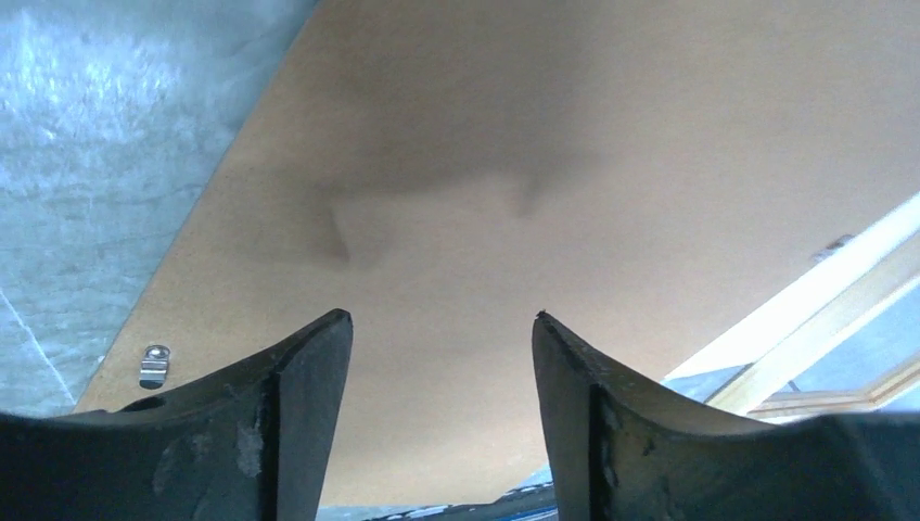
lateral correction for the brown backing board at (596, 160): right: 2.1 in
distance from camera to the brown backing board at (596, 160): 6.6 in
